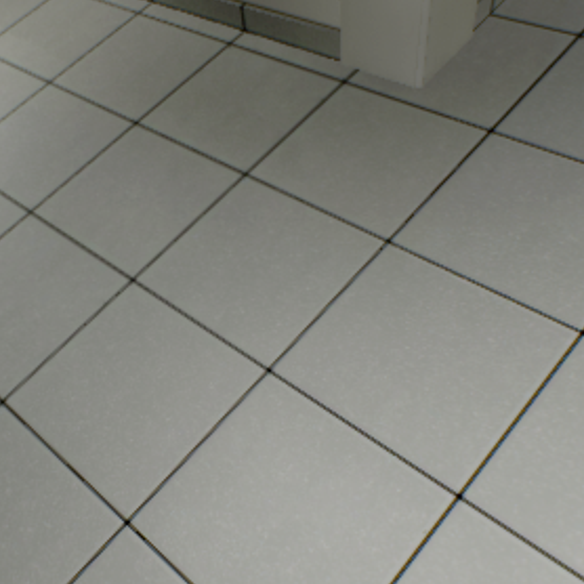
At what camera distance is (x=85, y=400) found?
5.43 ft

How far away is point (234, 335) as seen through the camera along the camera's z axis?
1.75m

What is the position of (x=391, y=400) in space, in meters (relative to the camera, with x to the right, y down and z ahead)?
(0.21, 0.25, 1.62)

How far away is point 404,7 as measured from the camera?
82.7 inches

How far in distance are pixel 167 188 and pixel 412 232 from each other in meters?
0.75

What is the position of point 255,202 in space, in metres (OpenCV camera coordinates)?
(-0.12, -0.26, 2.04)

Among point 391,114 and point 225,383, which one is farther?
point 391,114

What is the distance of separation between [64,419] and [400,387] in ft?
2.70

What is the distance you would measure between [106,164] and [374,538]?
145 cm

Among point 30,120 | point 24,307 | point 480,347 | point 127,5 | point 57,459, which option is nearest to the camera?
point 57,459

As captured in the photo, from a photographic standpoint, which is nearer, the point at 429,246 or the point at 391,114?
the point at 429,246

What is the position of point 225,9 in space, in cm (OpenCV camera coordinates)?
(-27, -105, 255)

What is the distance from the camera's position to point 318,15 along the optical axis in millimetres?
2341

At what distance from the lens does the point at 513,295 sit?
178cm

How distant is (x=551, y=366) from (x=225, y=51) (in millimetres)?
1585

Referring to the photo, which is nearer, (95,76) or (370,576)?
(370,576)

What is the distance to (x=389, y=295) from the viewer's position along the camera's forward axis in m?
1.80

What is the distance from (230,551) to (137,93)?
1681mm

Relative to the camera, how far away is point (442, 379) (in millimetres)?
1650

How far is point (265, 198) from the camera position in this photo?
2.04 metres

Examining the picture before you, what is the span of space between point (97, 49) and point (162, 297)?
4.34ft

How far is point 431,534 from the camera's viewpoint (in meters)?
1.44

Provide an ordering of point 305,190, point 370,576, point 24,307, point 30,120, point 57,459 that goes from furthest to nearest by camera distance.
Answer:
point 30,120, point 305,190, point 24,307, point 57,459, point 370,576
